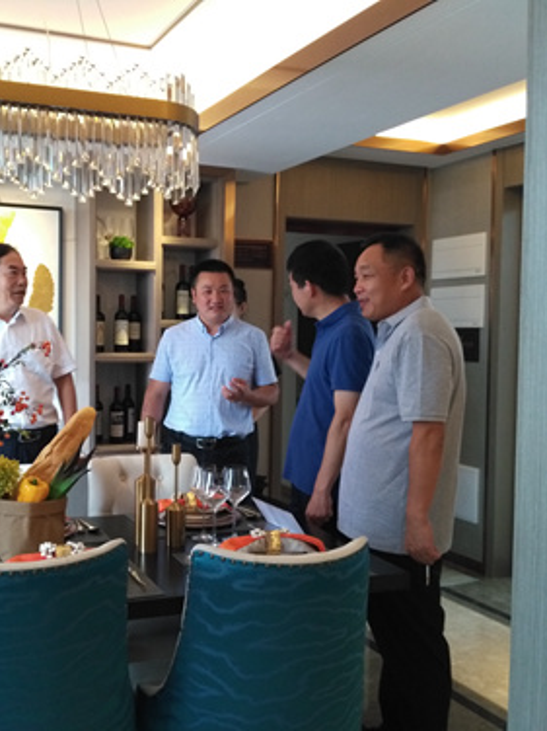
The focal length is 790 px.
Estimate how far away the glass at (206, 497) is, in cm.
244.0
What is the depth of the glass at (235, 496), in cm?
235.6
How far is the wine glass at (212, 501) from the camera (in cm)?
226.7
